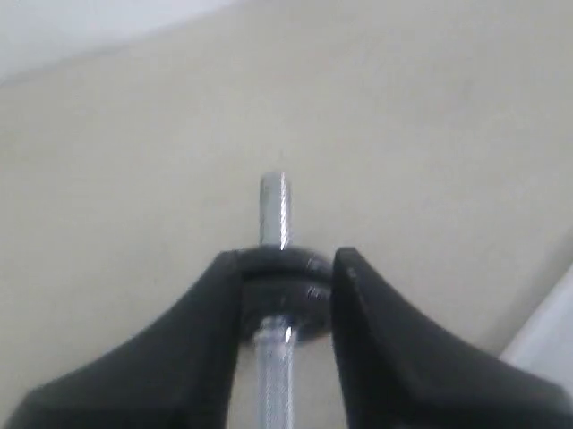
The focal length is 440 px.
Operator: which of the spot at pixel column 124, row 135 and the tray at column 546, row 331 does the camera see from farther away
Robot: The spot at pixel column 124, row 135
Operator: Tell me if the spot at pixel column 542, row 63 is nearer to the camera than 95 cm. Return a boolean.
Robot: True
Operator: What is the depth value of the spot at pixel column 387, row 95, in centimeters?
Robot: 42.1 cm
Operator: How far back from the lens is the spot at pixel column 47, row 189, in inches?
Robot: 16.0 in
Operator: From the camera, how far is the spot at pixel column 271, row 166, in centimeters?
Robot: 40.0 cm
